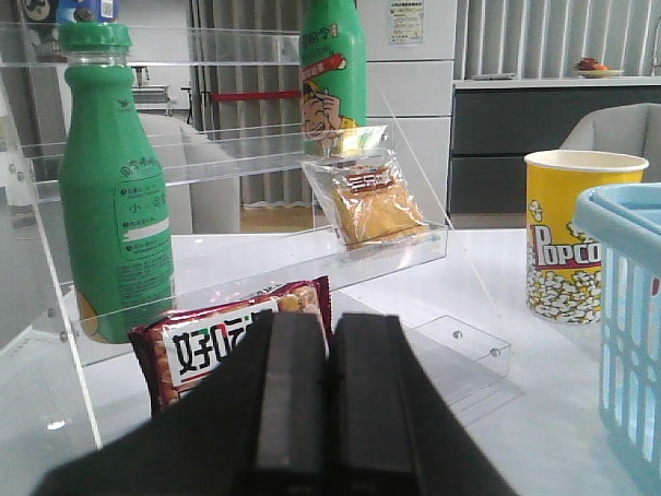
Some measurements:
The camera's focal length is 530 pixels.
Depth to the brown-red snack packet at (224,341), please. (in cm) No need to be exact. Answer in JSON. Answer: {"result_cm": 35}
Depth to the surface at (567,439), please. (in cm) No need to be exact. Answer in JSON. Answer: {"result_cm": 42}
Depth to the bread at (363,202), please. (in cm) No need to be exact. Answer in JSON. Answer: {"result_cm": 49}
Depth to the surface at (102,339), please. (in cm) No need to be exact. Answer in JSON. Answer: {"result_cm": 35}
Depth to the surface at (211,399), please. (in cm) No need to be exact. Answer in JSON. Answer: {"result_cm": 8}
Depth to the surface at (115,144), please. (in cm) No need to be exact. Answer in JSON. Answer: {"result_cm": 33}
